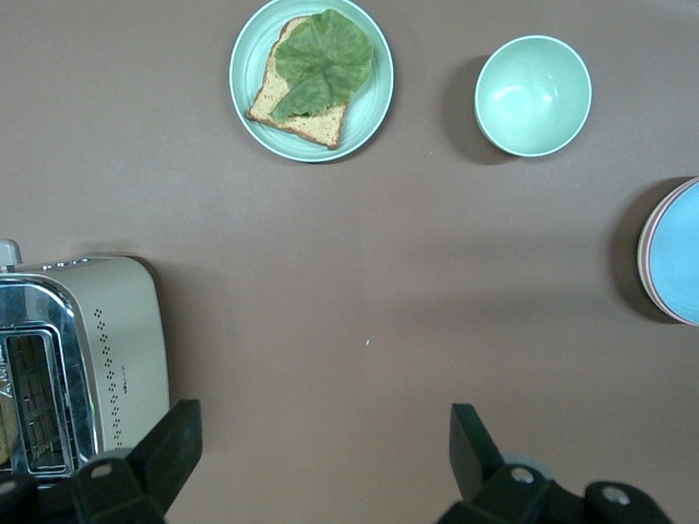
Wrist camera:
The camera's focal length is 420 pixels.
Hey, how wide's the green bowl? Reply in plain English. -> Close to 12.9 cm.
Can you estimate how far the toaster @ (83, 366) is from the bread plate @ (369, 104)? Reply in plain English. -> Straight line: 42.5 cm.
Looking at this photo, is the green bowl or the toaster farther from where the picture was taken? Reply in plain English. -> The green bowl is deeper.
